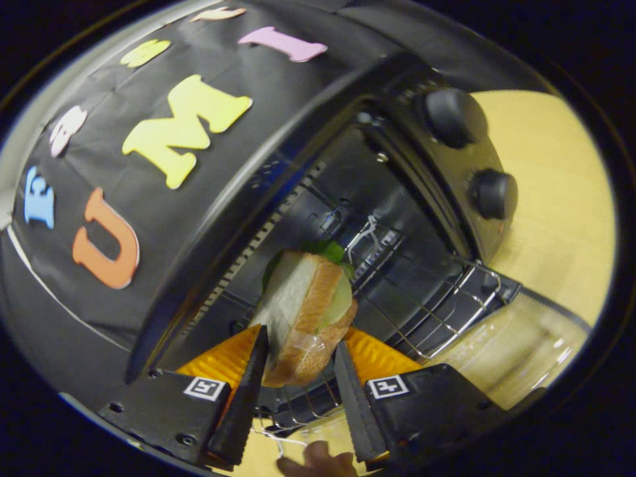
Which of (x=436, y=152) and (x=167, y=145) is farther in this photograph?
(x=167, y=145)

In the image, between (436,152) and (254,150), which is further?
(254,150)

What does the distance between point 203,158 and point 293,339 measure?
21.79 inches

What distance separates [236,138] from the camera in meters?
0.475

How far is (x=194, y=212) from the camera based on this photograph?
0.486 meters

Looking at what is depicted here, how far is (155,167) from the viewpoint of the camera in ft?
1.469

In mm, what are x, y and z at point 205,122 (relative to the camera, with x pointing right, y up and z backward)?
(-298, 370, -454)

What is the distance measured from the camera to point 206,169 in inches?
18.75

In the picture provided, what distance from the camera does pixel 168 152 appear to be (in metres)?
0.448

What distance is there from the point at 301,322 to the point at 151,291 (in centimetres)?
62.7

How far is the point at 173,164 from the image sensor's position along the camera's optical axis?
45.7 cm

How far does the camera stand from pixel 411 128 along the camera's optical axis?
75 mm

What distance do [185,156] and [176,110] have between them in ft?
0.672

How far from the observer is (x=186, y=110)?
436mm

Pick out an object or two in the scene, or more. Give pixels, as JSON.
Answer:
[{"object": "wire rack", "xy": [428, 298]}, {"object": "black toaster oven", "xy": [335, 199]}, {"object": "black booth wall", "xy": [69, 201]}, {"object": "light wooden tabletop", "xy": [554, 199]}]

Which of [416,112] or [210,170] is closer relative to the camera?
[416,112]

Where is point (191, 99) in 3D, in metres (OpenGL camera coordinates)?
(-0.361, 0.490, -0.431)

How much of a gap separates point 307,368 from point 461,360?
0.107 metres
